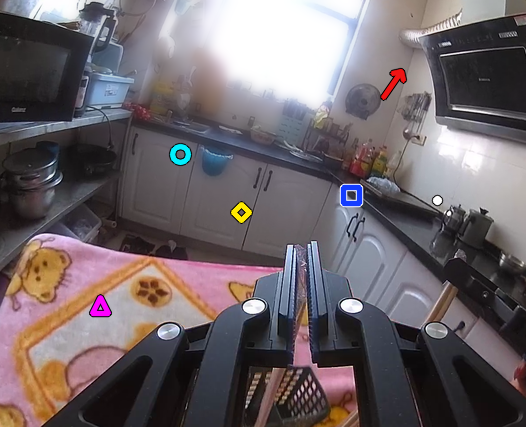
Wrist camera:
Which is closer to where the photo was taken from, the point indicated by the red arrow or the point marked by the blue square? point marked by the blue square
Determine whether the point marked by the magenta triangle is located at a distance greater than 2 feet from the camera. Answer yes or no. no
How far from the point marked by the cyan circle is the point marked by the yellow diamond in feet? 1.6
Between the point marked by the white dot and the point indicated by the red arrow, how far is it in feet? 4.1
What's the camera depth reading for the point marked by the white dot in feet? 4.5
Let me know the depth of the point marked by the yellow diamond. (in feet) 5.4
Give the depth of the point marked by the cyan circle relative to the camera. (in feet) 4.8
